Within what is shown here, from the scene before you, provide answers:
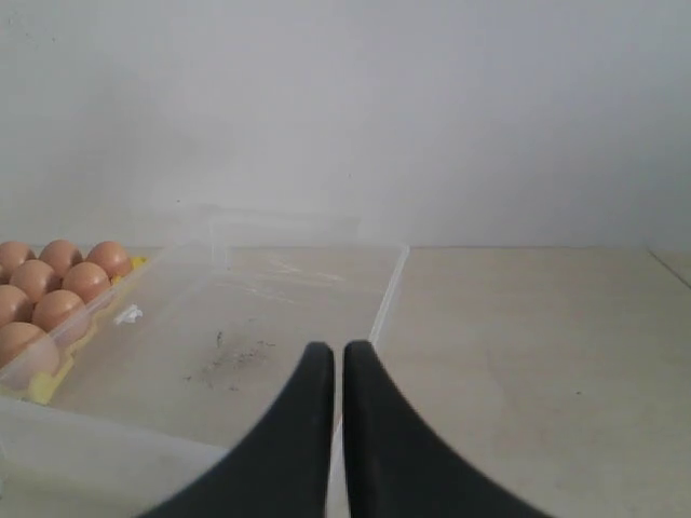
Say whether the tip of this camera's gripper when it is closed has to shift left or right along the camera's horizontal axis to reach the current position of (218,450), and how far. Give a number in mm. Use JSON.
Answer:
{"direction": "left", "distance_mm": 73}

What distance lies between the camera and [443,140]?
639 mm

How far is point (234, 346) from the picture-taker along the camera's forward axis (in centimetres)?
49.7

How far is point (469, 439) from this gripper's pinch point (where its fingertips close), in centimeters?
30.9

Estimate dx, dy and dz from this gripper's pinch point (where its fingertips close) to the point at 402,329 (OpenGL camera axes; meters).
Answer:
(0.058, -0.060, -0.404)

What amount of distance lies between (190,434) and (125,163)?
402 mm

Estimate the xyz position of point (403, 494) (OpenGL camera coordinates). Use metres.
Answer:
(0.007, -0.031, -0.064)

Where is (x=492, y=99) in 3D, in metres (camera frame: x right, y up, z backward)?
(0.170, 0.157, -0.613)

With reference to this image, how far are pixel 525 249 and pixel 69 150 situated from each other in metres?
0.595

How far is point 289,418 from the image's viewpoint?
0.277 feet

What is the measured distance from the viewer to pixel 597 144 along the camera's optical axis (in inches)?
24.86

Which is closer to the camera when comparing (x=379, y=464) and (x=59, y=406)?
(x=379, y=464)

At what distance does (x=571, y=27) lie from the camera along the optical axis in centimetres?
57.2

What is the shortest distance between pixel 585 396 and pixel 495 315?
5.10 inches

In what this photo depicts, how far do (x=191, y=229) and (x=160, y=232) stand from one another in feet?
0.154

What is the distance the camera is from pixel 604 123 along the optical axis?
620 mm

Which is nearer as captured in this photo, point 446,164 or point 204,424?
point 204,424

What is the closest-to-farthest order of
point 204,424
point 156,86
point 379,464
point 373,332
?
point 379,464
point 204,424
point 373,332
point 156,86

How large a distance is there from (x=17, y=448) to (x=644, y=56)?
67.9cm

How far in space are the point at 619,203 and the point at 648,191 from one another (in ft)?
0.115

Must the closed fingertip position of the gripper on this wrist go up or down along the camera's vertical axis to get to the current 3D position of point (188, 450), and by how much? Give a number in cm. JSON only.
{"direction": "down", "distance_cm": 9.2}

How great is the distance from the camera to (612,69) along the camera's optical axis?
0.591 metres

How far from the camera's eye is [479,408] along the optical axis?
0.420m

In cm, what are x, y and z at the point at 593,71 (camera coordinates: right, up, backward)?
(27.5, 18.3, -59.3)

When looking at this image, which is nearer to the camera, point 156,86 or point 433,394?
point 433,394

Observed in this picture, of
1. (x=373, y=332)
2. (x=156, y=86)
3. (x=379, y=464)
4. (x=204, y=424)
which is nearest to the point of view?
(x=379, y=464)

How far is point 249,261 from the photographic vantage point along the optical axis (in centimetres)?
67.1
